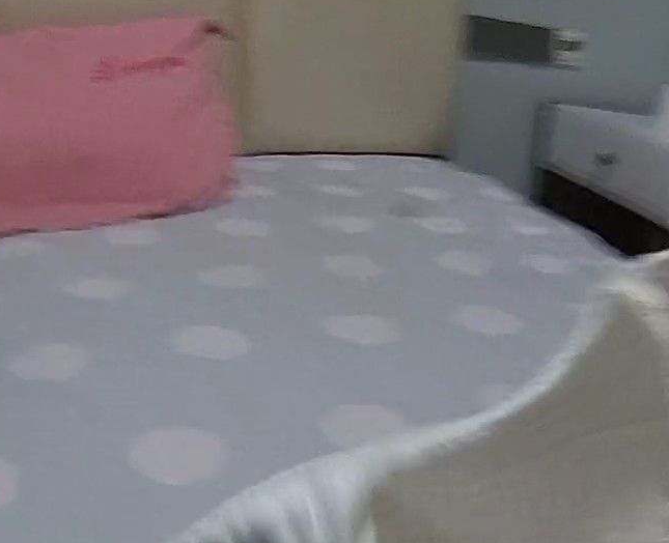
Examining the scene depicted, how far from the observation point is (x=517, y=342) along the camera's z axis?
0.771 metres

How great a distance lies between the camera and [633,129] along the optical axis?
1.586 metres

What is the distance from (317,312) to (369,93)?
32.84 inches

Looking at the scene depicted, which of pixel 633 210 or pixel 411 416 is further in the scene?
pixel 633 210

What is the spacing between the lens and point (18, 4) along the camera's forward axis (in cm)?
118.5

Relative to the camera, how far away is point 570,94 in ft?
5.993

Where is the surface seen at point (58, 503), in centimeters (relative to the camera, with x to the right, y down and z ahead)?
(-17.8, 14.9, 45.8)

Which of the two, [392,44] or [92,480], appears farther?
[392,44]

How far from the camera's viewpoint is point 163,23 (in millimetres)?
1200

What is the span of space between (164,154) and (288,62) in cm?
42.7

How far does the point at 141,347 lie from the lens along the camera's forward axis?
68.1 centimetres

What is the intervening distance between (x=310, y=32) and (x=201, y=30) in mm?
267

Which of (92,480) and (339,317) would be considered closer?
(92,480)

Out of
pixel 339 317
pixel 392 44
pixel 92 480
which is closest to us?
pixel 92 480

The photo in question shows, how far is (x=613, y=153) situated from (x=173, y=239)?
1.063m

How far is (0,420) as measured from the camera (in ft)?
1.790

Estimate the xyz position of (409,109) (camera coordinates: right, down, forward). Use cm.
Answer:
(16.1, -33.6, 156.7)

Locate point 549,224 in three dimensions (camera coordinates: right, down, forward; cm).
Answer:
(34.6, -8.4, 120.7)

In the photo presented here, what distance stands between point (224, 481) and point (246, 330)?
24.5 cm

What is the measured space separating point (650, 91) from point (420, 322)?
1.483m

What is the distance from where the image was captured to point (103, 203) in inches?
41.50

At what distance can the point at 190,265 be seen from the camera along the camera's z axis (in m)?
0.880

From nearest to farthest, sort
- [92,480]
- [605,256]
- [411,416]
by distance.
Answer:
[92,480]
[411,416]
[605,256]
